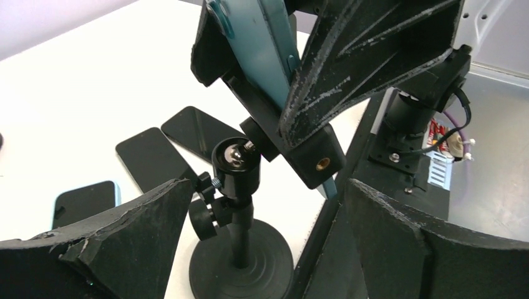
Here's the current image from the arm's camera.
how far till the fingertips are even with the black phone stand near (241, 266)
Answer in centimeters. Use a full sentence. In the pointing direction, the distance still to close between the jaws and the black phone stand near (241, 266) is 1.0 centimeters.
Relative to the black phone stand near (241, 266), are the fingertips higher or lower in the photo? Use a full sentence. In the photo, the fingertips appear higher than the black phone stand near (241, 266).
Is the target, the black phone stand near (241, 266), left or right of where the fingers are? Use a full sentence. In this image, the black phone stand near (241, 266) sits on the gripper's left.
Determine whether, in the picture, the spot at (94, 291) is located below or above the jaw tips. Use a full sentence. The spot at (94, 291) appears below the jaw tips in the picture.
